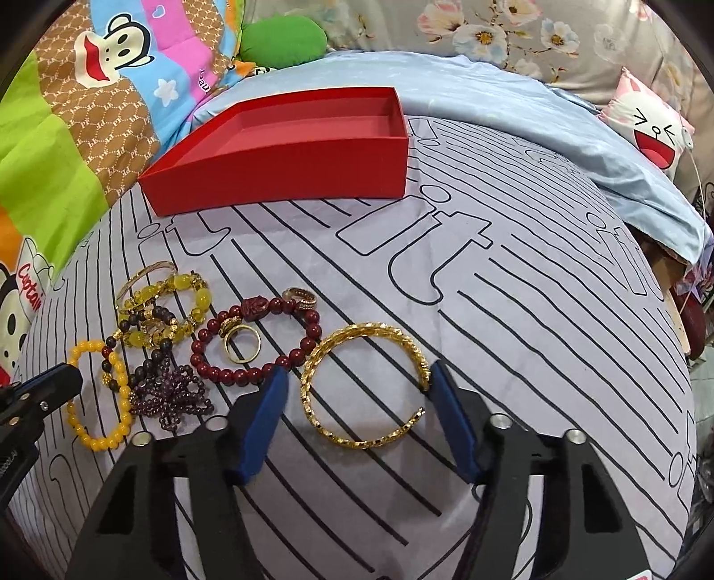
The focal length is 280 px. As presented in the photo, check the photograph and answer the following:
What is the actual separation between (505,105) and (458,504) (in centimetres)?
53.4

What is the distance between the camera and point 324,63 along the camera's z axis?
644 millimetres

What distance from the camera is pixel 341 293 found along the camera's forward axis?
0.151 meters

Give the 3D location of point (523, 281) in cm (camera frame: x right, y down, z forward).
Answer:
(10.2, -1.2, 14.9)

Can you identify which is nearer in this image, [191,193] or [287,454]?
[287,454]

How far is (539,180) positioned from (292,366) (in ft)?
0.965

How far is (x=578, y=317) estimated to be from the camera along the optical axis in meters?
0.131

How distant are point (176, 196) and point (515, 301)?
0.275 m

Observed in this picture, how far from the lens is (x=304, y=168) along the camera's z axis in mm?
179

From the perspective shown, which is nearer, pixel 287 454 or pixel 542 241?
pixel 287 454

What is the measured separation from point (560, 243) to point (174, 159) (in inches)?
14.76

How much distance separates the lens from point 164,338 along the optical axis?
0.415ft

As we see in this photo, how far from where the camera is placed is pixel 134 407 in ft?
0.351

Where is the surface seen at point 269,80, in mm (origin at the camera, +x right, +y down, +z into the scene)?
(-214, -532, 486)

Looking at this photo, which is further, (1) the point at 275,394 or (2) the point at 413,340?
(2) the point at 413,340

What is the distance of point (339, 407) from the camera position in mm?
115

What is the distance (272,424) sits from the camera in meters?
0.093
